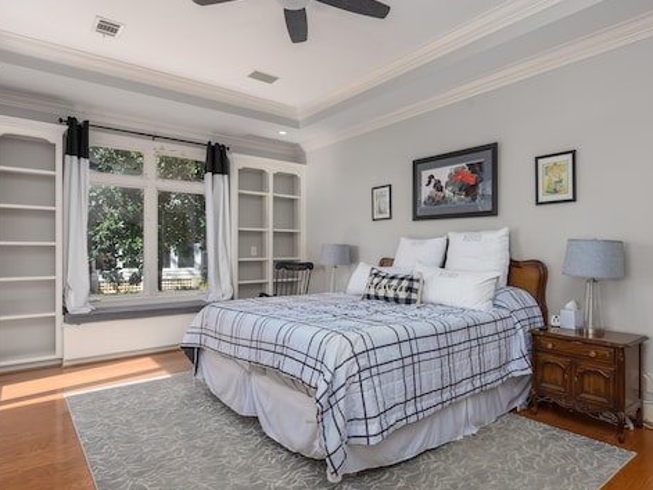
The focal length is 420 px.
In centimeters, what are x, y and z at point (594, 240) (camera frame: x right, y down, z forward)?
(176, -3, 262)

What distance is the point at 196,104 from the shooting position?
4643 millimetres

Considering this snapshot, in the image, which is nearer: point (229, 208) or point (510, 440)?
point (510, 440)

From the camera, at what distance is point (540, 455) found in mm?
2246

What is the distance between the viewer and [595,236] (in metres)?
2.93

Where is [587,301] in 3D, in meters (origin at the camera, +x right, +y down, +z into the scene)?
(1.85, 0.40, 2.81)

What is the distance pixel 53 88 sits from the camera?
4292 mm

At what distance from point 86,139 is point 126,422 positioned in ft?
10.0

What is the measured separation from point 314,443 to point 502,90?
321cm

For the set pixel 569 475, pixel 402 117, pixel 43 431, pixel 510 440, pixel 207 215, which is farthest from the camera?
pixel 207 215

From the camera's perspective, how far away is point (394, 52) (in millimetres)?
3703

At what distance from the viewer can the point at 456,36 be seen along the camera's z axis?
3.33 metres

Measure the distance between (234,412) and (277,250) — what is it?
3.31 m

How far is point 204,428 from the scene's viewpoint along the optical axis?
288 cm

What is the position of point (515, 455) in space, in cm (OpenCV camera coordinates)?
(107, 120, 226)

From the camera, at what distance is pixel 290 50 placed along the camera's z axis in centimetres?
378

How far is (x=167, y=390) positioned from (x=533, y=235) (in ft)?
10.9

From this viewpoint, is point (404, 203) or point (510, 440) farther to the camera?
point (404, 203)

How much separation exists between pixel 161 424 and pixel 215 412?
0.35 metres

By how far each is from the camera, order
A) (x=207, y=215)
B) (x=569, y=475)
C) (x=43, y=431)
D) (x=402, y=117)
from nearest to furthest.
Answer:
1. (x=569, y=475)
2. (x=43, y=431)
3. (x=402, y=117)
4. (x=207, y=215)

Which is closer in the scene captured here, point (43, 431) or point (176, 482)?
point (176, 482)

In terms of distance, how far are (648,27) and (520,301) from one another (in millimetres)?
2044

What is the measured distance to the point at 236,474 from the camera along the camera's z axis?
7.40ft
